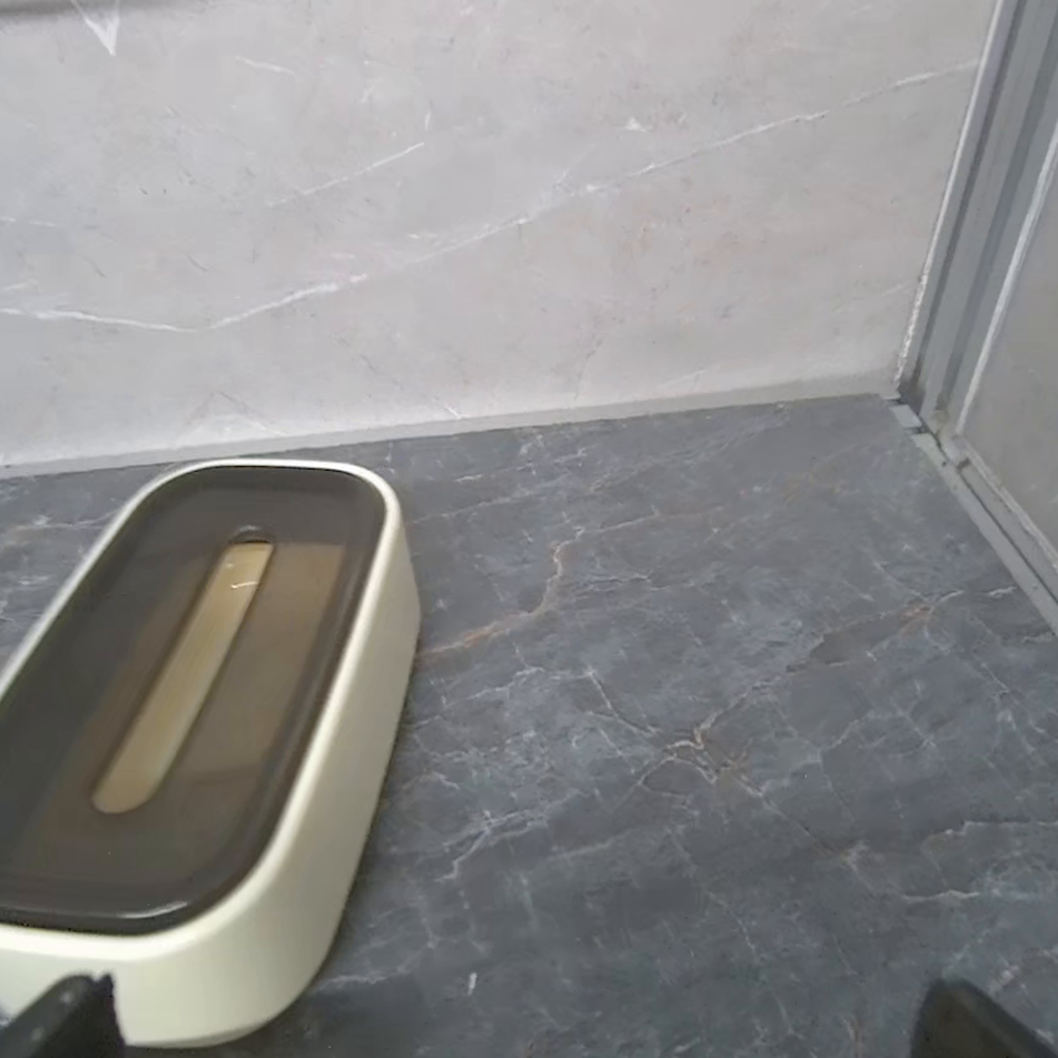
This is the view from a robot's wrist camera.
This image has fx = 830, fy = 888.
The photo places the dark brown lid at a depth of 9.6 inches.
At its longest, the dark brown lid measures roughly 7.1 inches.
